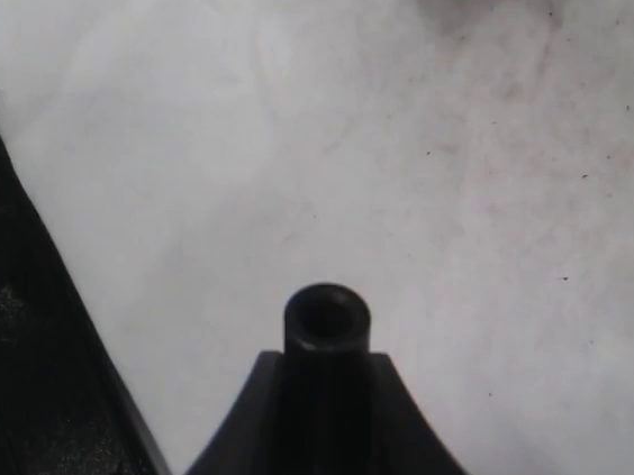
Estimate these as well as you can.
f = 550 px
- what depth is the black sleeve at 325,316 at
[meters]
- 0.103 m
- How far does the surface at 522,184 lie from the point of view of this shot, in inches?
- 9.4 in
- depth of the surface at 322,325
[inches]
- 4.1 in
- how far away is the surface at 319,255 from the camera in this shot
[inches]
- 9.8 in
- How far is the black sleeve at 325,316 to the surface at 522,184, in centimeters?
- 16.7 cm
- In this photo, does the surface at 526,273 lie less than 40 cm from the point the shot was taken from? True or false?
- True
